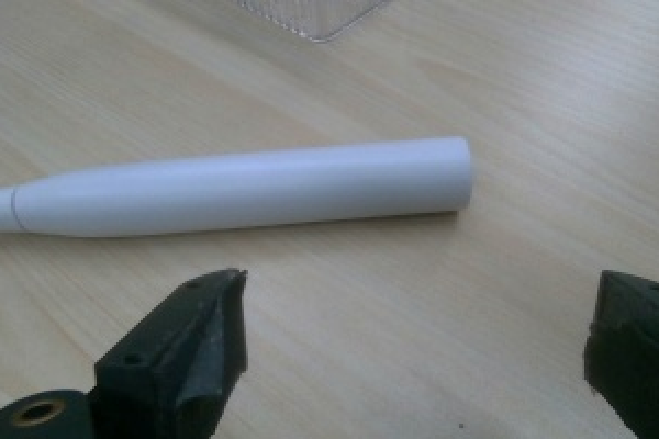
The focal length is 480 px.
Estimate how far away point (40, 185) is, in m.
0.155
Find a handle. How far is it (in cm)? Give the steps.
Pixel: (238, 187)
Edge pixels: (187, 159), (193, 231)
Span in the image = √((193 - 187)² + (231 - 159)²) = 72 px
Actual span ≈ 2.4 cm
Depth = focal length × actual span / span in the image = 480 × 2.4 / 72 = 16.0 cm
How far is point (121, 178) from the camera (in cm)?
15.6
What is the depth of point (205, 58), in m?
0.222
